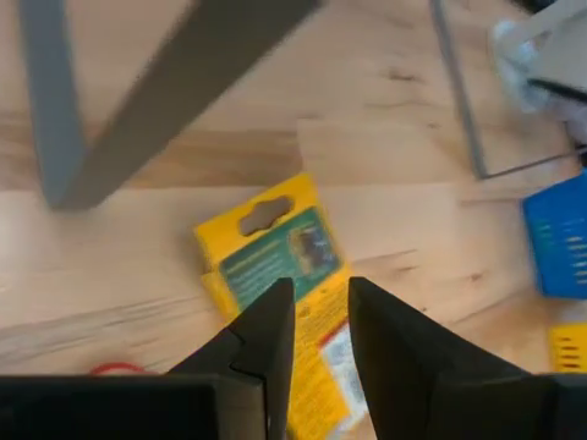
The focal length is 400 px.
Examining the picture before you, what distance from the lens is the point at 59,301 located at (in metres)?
0.13

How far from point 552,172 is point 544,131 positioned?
0.05m

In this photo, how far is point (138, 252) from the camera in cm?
14.9

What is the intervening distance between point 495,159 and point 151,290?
32.6 cm

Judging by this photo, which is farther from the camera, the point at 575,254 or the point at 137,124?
the point at 575,254

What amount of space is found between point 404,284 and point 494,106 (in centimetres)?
24.1

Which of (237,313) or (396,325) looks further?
(237,313)

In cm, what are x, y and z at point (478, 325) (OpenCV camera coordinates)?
(13.2, 7.5, 28.1)

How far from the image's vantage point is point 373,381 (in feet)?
0.28

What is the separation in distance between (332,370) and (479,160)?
0.24 meters

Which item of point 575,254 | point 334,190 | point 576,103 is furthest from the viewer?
point 576,103

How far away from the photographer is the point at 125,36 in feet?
0.55

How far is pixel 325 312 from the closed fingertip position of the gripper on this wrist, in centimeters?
7.8

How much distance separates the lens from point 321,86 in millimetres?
235

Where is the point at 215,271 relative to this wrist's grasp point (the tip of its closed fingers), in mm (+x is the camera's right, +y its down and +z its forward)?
(-39, 0, 45)

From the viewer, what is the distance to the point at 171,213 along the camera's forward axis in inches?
6.32

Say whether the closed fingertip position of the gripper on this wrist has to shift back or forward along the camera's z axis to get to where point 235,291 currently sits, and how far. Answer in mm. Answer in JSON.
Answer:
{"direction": "forward", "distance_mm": 49}

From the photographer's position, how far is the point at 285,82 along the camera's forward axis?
0.22 meters

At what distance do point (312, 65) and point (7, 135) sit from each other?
16.1 centimetres

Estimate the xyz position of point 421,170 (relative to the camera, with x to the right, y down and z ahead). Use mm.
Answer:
(90, -35, 280)

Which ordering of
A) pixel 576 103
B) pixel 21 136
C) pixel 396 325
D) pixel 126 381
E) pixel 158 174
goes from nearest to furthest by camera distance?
pixel 126 381, pixel 396 325, pixel 21 136, pixel 158 174, pixel 576 103

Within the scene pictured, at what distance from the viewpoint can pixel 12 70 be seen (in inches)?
5.37

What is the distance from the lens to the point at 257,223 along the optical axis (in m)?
0.17

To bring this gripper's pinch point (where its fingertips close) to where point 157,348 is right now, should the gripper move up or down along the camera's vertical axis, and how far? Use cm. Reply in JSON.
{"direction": "down", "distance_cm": 2.8}

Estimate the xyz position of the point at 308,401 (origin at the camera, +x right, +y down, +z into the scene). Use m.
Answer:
(0.007, 0.078, 0.168)

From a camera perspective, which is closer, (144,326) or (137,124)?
(137,124)
